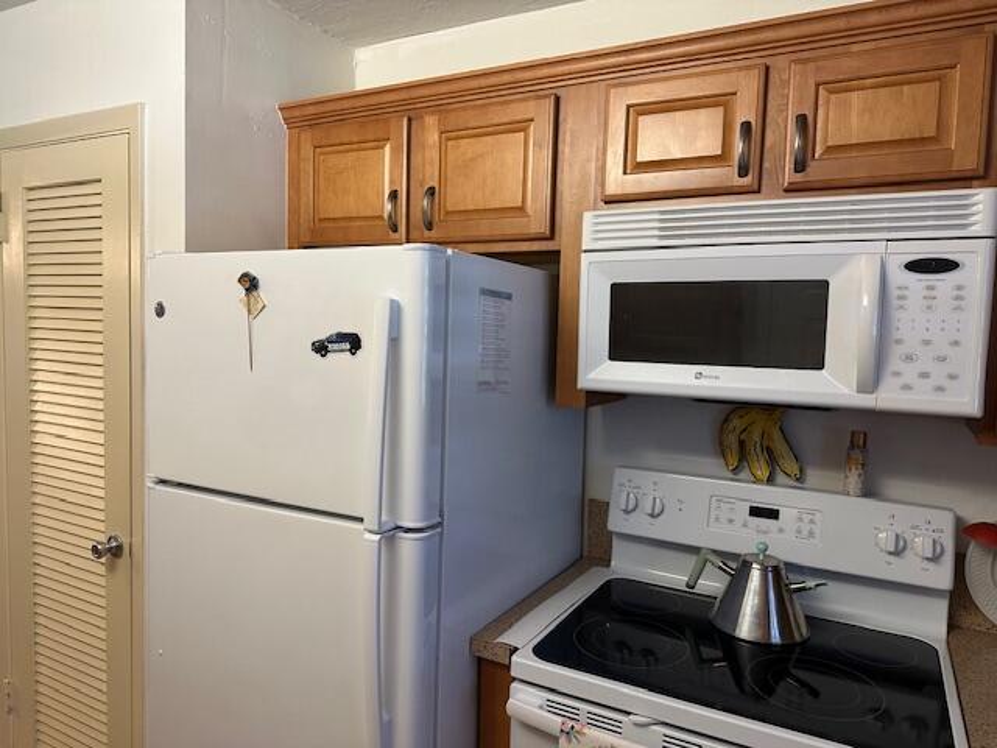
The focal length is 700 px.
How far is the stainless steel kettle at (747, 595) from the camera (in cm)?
147.2
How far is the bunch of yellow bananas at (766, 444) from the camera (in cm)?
174.4
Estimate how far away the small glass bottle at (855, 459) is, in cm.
161.4
